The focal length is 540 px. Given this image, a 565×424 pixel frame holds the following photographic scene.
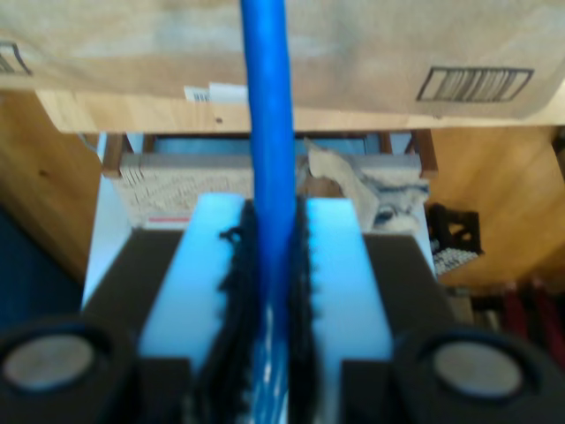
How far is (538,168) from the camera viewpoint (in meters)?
2.186

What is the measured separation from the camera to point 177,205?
4.875 ft

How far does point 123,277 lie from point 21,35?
32.1cm

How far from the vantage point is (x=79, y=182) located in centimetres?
206.3

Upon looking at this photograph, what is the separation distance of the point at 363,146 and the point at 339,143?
0.072 m

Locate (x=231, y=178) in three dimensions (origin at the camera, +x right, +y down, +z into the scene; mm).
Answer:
(-147, -80, 1380)

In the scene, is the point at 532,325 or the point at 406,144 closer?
the point at 406,144

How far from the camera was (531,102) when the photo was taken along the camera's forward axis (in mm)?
411

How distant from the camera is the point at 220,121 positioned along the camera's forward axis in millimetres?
611

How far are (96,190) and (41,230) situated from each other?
0.468m

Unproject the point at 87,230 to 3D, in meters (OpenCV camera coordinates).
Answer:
(-0.885, 0.093, 2.381)

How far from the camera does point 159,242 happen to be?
0.292 ft

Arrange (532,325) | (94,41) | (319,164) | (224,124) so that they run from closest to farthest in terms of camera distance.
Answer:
(94,41), (224,124), (319,164), (532,325)

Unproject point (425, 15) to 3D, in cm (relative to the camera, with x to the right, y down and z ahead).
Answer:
(8.7, -12.4, 34.5)

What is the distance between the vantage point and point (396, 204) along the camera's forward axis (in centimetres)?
157.5

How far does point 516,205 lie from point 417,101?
2.226 metres

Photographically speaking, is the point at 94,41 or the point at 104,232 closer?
the point at 94,41

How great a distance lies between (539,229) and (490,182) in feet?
1.816

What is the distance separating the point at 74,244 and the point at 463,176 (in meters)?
1.748

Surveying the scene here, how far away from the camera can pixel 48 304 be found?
2.399 metres

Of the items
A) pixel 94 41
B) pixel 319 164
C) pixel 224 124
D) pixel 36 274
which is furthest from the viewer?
pixel 36 274

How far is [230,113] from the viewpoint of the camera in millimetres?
599

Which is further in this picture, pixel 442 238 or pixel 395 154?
pixel 442 238
